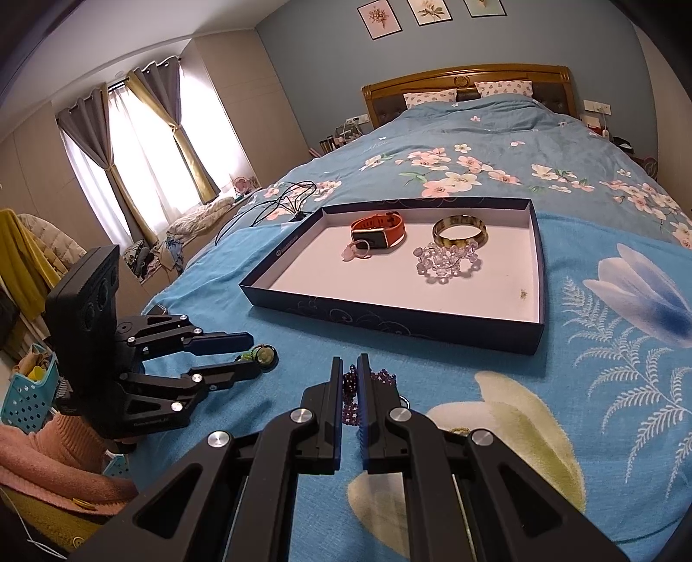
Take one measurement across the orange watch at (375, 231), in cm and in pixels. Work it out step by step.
Actual size ~ 6.3 cm
Endpoints: (351, 235), (404, 227)
Apparent size = sqrt((404 - 351)**2 + (235 - 227)**2) = 54 px
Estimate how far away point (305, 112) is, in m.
2.369
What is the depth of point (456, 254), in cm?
24.6
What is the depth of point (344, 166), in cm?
104.5
